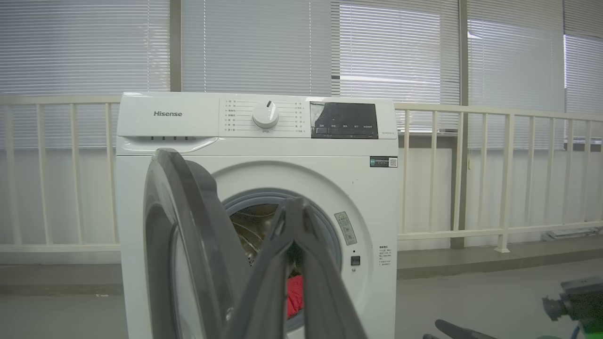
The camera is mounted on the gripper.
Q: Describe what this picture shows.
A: A white Hisense front-loading washing machine stands with its door open and something red inside, in front of a pale railing and windows with blinds, with dark gripper fingers in the foreground.
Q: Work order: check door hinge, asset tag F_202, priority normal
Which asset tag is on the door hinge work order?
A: The asset tag is F_202.
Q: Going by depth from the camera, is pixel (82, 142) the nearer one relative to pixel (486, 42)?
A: yes
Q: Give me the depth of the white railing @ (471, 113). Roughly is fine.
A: roughly 1.4 m
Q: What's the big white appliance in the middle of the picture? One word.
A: Washer
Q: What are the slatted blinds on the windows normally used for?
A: They're used to block or control light and give privacy.
